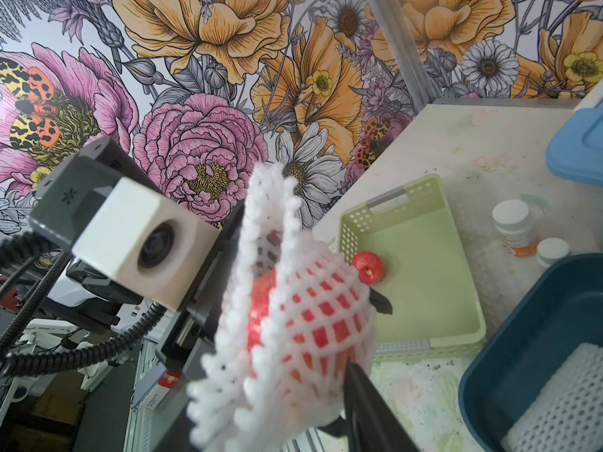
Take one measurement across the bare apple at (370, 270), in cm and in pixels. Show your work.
Physical span ≈ 6.1 cm
Edge pixels: (361, 252), (377, 282)
Span in pixels = √((377 - 361)² + (282 - 252)²) = 34 px
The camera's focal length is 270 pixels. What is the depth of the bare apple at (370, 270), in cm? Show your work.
Depth = focal length · physical span / span in pixels = 270 · 6.1 / 34 = 48.4 cm
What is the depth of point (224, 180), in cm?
70.4
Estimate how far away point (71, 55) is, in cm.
52.2
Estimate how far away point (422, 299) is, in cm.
46.6
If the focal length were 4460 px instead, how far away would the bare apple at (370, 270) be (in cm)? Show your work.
Depth = focal length · physical span / span in pixels = 4460 · 6.1 / 34 = 800.2 cm
